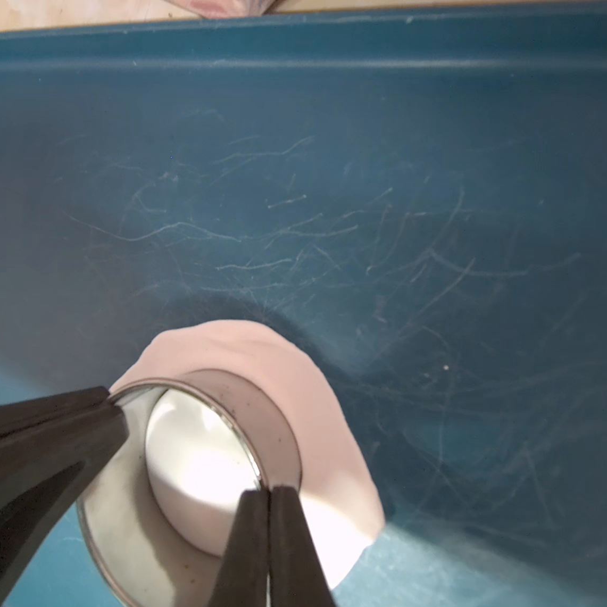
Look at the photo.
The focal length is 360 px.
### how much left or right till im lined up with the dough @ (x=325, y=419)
right by 0.7 inches

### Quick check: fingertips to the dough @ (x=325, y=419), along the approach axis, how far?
1.1 inches

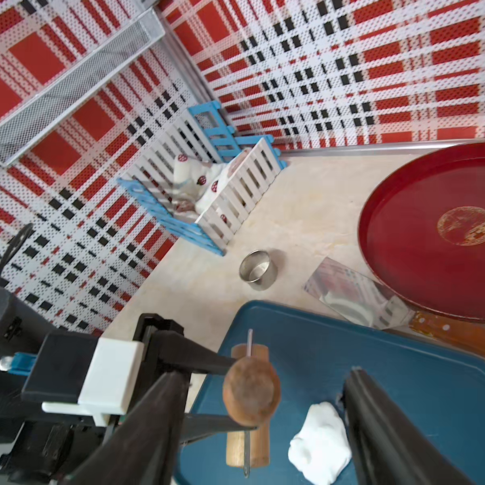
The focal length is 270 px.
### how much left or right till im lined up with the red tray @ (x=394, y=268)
right by 8.1 inches

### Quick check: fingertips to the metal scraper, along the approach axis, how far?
11.3 inches

